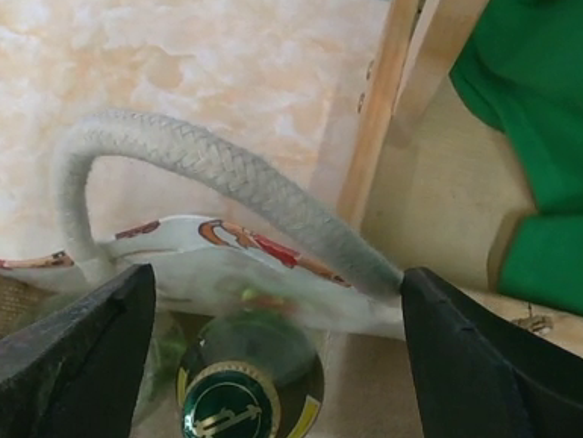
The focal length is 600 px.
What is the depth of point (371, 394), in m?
0.34
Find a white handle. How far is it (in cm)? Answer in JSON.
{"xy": [164, 141], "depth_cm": 11.5}
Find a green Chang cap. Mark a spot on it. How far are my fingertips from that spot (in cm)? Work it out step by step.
Where the fingertips would meet: pixel (278, 272), depth ~ 14.9 cm
Green Chang cap: pixel (230, 406), depth ~ 15.8 cm
Ahead = object depth - fingertip depth = 15.8 - 14.9 = 0.9 cm
Right of the fingertips ~ -1.3 cm
Down from the fingertips ~ 3.8 cm
Distance = sqrt(ahead**2 + right**2 + down**2) = sqrt(0.9**2 + (-1.3)**2 + 3.8**2) = 4.1 cm
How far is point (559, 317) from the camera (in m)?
0.30
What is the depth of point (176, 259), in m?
0.24
